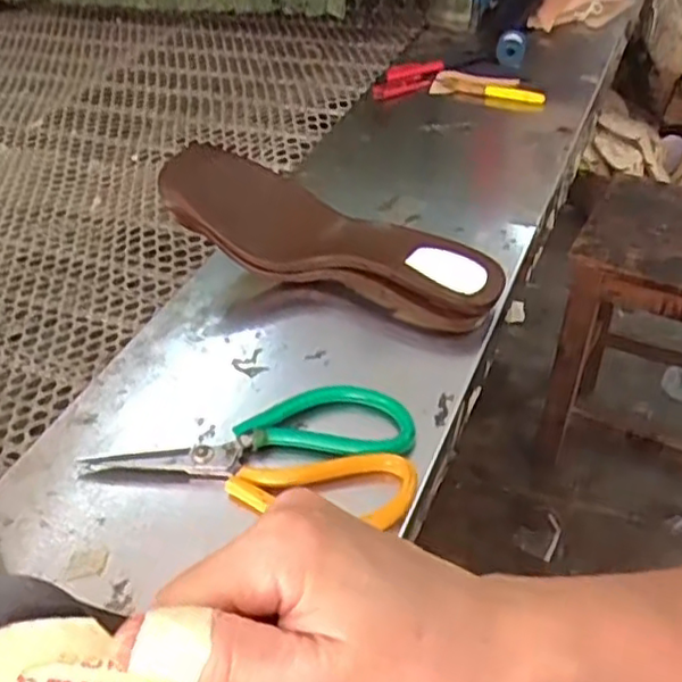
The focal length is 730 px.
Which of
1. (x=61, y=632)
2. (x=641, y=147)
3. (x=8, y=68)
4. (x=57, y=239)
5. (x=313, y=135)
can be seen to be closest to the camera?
(x=61, y=632)

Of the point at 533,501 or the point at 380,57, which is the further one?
the point at 533,501

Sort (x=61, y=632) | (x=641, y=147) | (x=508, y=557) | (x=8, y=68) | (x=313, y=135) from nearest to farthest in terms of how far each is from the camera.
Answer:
(x=61, y=632), (x=313, y=135), (x=8, y=68), (x=508, y=557), (x=641, y=147)

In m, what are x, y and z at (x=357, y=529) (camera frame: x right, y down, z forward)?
(0.005, 0.058, 0.225)

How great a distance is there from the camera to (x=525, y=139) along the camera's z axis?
0.692 m

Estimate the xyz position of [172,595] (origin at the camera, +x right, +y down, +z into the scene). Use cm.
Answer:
(-4.9, 7.4, 21.4)

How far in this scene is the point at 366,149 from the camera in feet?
2.299

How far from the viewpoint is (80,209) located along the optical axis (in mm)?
690

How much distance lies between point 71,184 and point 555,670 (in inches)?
25.90

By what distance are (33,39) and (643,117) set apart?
1.391 metres

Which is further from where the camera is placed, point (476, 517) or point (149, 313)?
point (476, 517)

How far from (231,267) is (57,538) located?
24.3cm

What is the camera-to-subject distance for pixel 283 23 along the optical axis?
999mm

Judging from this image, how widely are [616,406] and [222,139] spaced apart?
0.991 metres

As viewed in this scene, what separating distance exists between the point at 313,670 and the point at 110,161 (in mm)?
665

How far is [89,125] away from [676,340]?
97.6 centimetres

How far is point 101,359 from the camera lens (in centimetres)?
52.9

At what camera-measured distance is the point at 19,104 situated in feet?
2.879

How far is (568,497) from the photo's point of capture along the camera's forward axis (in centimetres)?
125.2

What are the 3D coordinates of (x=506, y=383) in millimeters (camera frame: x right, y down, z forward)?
(321, 83, 1415)

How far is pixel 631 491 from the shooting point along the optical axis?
1255 millimetres

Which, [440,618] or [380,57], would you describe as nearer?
[440,618]

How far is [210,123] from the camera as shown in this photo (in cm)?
79.4
